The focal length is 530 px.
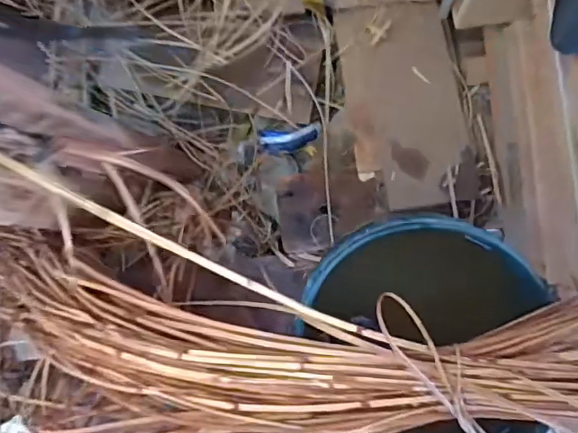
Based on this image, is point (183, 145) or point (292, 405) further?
point (183, 145)

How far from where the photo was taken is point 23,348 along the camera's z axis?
1145mm

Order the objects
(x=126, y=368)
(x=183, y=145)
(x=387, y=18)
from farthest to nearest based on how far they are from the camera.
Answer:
(x=183, y=145) > (x=387, y=18) > (x=126, y=368)

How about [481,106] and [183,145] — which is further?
[183,145]

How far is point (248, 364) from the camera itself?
0.604m

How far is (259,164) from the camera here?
1.046 metres

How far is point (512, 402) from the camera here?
1.597 ft

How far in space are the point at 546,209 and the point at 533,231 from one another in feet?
0.221

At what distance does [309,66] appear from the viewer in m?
0.968

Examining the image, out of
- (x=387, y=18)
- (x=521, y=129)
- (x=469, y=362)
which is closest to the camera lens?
(x=469, y=362)

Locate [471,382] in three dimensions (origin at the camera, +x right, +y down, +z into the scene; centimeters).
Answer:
(17.8, 15.8, 51.4)

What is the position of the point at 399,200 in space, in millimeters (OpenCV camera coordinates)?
(186, -29, 862)

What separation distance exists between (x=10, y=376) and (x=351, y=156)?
82.2cm

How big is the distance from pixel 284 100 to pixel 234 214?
0.800 ft

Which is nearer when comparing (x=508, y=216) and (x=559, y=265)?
(x=559, y=265)

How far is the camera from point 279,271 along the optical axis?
3.119ft

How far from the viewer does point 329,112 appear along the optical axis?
3.347ft

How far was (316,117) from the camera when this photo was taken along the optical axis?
98.8 cm

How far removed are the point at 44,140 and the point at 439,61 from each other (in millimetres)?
626

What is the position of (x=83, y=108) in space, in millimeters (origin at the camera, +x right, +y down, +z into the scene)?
(-278, -152, 740)

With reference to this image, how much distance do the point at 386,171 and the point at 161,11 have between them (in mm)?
483

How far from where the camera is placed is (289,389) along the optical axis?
0.577 m

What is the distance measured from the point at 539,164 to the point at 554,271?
16.1 centimetres
